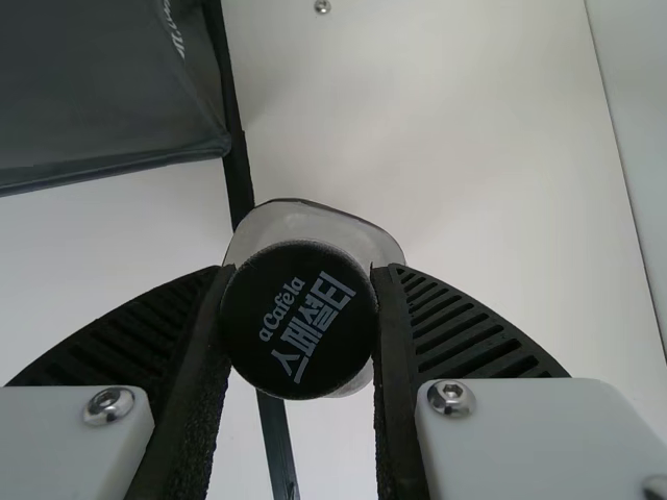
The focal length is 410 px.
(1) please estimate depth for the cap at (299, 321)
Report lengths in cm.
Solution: 9.5 cm
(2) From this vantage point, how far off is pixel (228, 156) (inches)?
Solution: 12.2 in
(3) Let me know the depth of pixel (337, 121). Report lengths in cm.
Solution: 32.0 cm
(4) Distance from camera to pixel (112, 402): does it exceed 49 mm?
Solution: yes
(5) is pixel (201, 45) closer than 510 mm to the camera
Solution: yes
